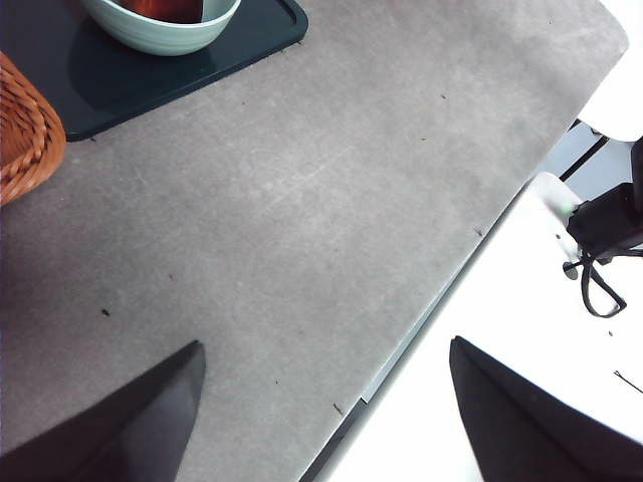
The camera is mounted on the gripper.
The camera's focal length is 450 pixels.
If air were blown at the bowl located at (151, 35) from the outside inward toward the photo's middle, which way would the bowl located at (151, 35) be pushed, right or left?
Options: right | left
right
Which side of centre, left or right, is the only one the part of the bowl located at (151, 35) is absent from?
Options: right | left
right
